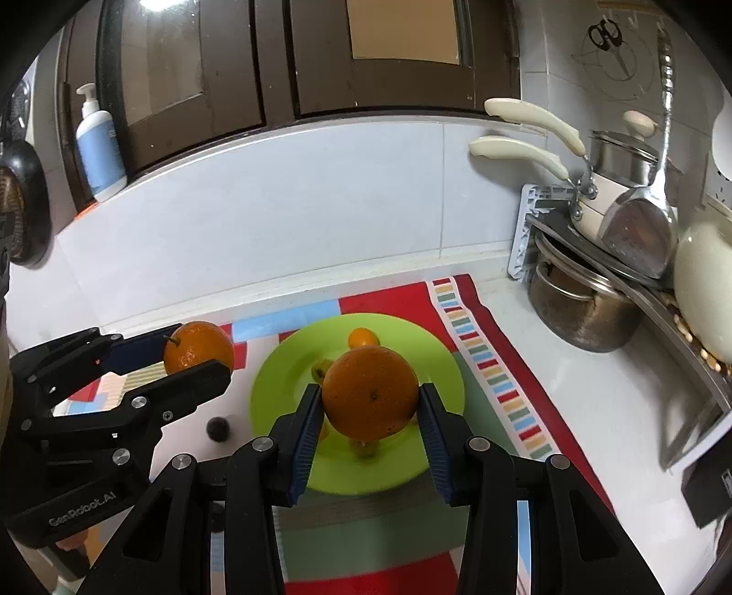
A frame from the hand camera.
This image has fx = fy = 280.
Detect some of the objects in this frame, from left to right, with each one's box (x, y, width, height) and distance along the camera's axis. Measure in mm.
- green plate: [250, 314, 214, 181]; 294 mm
- small yellow fruit: [311, 358, 22, 27]; 284 mm
- small yellow fruit: [349, 439, 30, 19]; 221 mm
- stainless steel pot: [529, 232, 113, 120]; 276 mm

